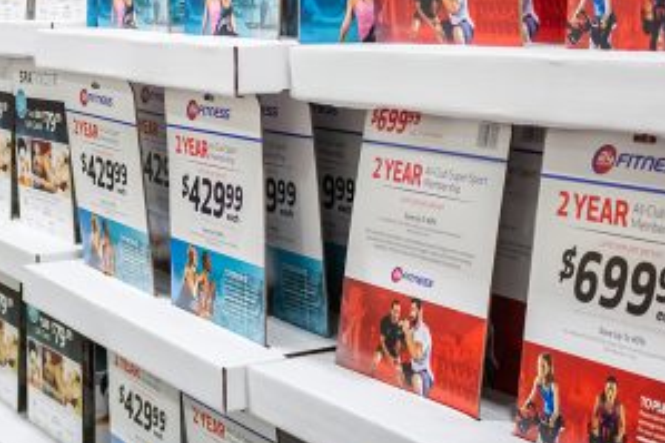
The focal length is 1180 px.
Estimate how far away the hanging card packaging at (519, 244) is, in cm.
142.6
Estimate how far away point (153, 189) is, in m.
2.086
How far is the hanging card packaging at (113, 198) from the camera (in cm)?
207.0
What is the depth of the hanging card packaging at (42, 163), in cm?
239.5
